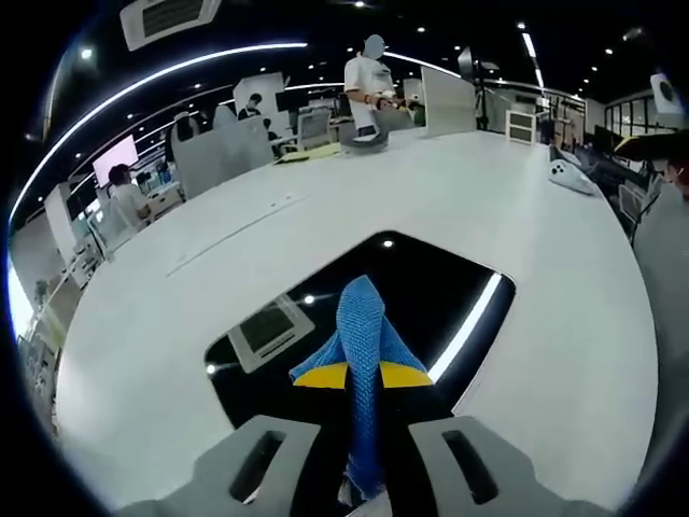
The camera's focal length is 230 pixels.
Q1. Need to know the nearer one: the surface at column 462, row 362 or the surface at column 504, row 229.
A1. The surface at column 462, row 362.

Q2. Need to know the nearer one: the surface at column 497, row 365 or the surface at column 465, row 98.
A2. The surface at column 497, row 365.

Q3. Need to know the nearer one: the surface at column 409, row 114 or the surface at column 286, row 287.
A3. The surface at column 286, row 287.

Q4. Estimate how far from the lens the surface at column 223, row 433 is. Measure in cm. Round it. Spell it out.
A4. Ten centimetres.

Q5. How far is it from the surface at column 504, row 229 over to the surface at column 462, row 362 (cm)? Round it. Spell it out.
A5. Nineteen centimetres.

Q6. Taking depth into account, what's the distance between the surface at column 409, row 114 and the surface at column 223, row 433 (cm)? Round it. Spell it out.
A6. One hundred ninety centimetres.

